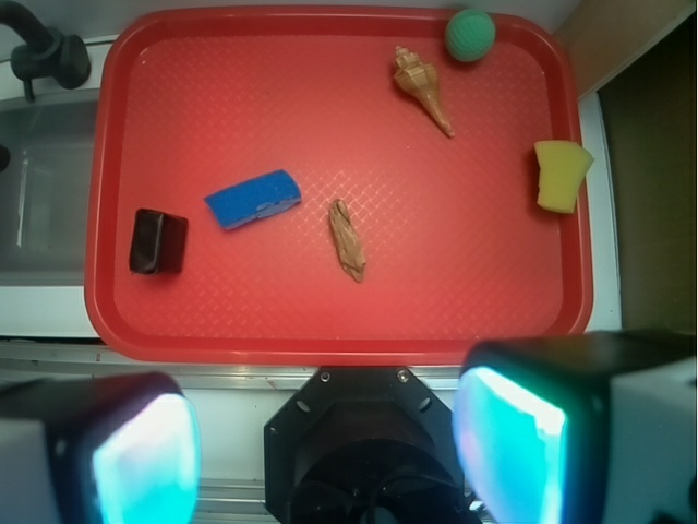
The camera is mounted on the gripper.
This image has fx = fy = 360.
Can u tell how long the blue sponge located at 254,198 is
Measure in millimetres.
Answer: 70 mm.
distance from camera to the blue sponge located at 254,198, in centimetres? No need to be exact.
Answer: 28 cm.
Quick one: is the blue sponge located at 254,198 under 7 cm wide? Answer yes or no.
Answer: Yes.
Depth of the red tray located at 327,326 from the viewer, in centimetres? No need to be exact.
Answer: 30 cm.
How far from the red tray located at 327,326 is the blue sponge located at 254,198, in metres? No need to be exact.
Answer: 0.12 m.
